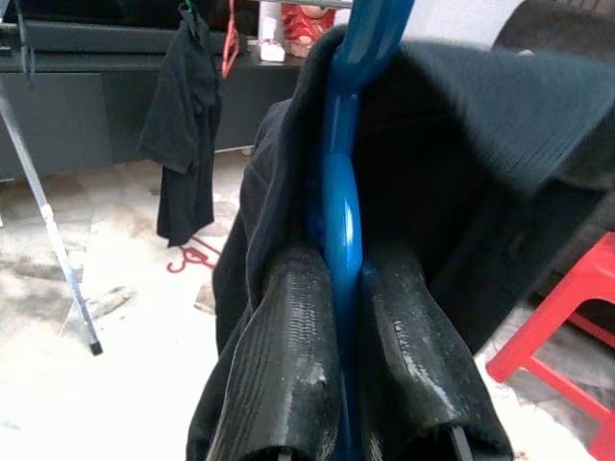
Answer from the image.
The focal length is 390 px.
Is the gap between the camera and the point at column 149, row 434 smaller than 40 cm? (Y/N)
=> N
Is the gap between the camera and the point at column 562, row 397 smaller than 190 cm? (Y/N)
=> Y
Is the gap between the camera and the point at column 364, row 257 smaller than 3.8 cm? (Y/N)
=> N
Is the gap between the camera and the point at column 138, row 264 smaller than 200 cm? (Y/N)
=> Y
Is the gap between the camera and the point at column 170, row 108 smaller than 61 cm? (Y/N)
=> N
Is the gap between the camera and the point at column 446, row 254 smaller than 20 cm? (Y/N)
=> Y
